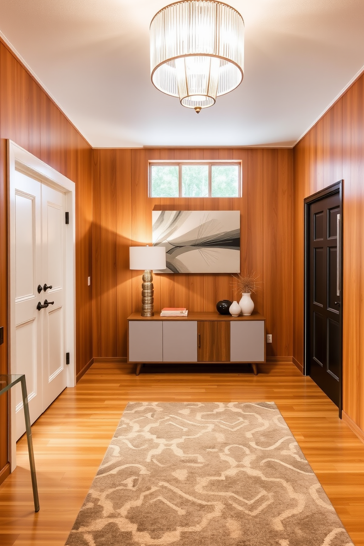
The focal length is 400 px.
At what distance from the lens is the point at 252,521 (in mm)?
1957

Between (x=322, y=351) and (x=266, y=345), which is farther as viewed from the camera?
(x=266, y=345)

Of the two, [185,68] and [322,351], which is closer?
[185,68]

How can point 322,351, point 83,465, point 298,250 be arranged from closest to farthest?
1. point 83,465
2. point 322,351
3. point 298,250

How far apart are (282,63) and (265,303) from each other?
9.50ft

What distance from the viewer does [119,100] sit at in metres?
3.44

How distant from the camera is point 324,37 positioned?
8.02 feet

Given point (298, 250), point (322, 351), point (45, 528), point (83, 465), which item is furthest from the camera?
point (298, 250)

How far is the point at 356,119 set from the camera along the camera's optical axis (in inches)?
118

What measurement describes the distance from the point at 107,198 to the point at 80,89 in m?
1.85

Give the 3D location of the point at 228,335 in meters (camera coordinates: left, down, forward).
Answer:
(-0.52, 0.71, 4.48)

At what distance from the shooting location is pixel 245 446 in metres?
2.76

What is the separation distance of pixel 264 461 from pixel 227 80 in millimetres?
2316

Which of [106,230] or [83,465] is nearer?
[83,465]

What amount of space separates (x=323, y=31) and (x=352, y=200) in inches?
48.2

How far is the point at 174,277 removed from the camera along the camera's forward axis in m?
4.99

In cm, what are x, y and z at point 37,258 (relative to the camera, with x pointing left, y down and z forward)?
(118, -12, 324)

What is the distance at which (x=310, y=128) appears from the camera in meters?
4.16

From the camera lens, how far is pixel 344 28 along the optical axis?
7.70 feet

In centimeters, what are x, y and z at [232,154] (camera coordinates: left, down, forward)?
(-64, -149, 497)

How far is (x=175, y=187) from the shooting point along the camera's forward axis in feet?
16.6

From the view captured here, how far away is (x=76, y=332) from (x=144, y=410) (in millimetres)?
1260

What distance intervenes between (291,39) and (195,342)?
3.07 meters
